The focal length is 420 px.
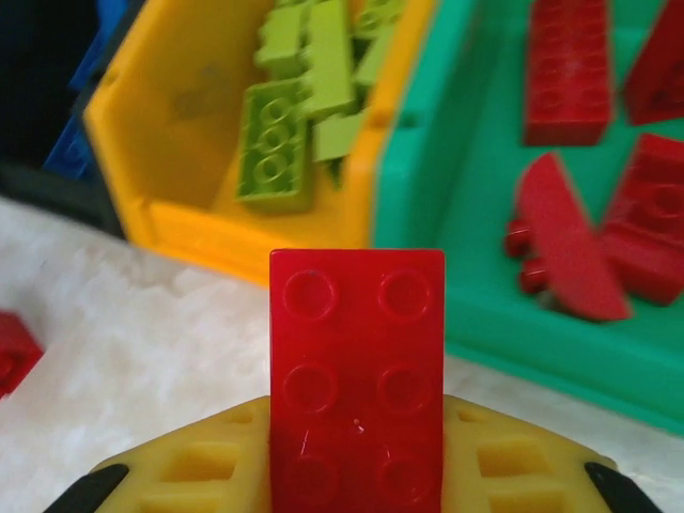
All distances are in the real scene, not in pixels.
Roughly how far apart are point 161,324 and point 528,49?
21.9 cm

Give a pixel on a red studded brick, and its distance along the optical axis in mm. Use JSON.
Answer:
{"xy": [356, 363], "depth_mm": 71}

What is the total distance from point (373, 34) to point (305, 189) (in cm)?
8.5

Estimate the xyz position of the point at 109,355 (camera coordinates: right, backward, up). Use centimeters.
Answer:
(-12.5, -22.4, -5.1)

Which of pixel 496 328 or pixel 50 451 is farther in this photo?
pixel 50 451

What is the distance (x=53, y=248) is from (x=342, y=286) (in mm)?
260

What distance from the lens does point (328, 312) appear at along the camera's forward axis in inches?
2.79

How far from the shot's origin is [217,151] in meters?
0.22

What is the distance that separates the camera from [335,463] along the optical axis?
69 mm

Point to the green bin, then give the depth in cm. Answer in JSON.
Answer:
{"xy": [426, 214], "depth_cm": 14.6}

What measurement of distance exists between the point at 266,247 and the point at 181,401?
0.319 ft

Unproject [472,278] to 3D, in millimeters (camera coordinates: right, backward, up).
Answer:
(55, -177, -7)

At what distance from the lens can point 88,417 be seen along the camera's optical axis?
21.7cm

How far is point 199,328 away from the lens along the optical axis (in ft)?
0.70

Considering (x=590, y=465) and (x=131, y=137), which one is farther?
(x=131, y=137)

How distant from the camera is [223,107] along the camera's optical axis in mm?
215

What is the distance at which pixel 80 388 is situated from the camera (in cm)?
22.3

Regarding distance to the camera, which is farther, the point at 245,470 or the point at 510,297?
the point at 510,297

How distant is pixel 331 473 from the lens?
0.226ft

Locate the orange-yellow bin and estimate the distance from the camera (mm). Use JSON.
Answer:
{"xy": [191, 230], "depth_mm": 179}
